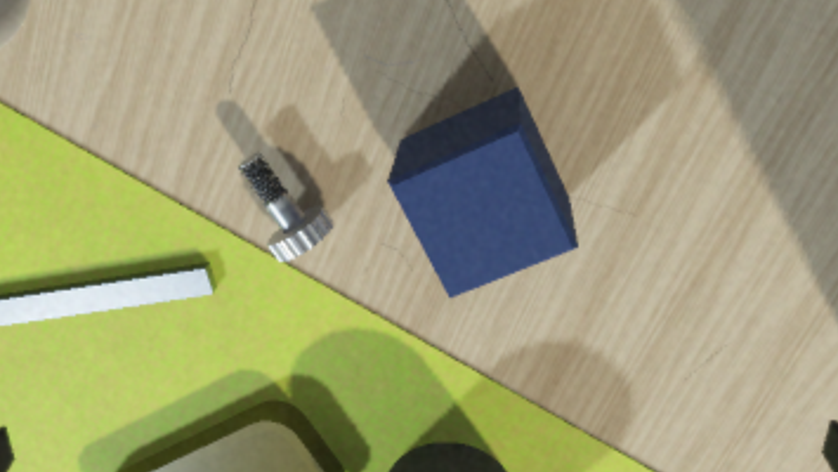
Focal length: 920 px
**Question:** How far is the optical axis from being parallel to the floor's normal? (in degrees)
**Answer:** About 25°

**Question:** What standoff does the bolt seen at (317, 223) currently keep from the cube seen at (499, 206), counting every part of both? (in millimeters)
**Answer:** About 27 millimeters

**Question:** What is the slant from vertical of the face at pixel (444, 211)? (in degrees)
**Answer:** About 90°

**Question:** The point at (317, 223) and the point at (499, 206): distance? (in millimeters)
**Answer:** About 56 millimeters

